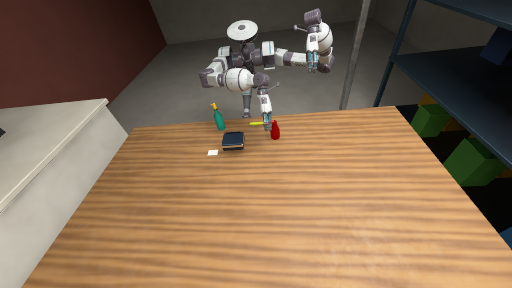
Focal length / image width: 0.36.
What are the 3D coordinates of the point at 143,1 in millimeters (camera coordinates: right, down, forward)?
(-2908, -3683, 5154)

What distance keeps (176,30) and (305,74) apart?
14.548ft

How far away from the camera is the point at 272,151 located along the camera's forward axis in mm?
1309

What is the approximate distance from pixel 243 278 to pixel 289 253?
0.715ft

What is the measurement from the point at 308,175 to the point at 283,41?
488.5 cm

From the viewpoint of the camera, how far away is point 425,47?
12.183 feet

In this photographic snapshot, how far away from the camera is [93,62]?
3.586 metres

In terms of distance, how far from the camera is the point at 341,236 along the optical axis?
893 mm

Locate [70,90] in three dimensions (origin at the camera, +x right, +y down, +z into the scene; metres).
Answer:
(-2.927, -0.844, 3.146)

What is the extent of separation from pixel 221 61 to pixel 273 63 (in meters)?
0.453

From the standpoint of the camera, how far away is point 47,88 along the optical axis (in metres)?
2.828

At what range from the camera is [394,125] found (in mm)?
1339

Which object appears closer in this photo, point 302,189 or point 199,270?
point 199,270

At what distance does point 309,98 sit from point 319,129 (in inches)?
75.56

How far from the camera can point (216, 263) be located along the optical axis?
0.879 meters

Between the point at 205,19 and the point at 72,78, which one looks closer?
the point at 72,78

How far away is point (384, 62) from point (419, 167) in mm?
3414

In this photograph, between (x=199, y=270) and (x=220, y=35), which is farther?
(x=220, y=35)

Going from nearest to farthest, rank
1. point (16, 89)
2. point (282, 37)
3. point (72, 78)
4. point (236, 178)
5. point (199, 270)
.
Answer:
1. point (199, 270)
2. point (236, 178)
3. point (16, 89)
4. point (72, 78)
5. point (282, 37)

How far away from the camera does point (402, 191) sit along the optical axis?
1.006 metres

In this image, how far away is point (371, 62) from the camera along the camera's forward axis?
3754 mm

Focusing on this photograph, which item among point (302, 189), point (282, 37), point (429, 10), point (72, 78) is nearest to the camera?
point (302, 189)

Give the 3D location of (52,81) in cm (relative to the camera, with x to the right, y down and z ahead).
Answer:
(-295.8, -90.9, 289.8)
